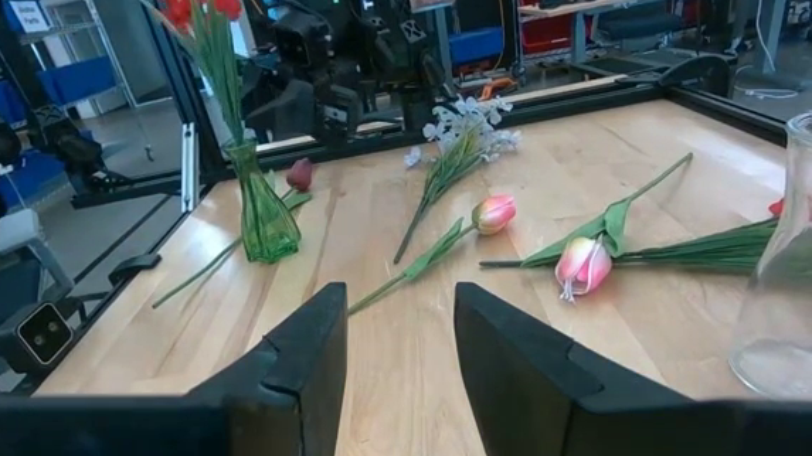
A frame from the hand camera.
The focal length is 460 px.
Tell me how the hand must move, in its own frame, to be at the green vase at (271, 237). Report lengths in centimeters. left by 10.6; down by 13.3; forward by 35.3
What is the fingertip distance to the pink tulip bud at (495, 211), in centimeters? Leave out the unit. 34.3
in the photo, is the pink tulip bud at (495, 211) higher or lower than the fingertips Higher
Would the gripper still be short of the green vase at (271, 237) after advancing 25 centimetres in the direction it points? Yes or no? Yes
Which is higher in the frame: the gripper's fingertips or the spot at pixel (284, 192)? The spot at pixel (284, 192)
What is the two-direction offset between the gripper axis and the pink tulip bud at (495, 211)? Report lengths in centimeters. right by 11.6; down by 8.9
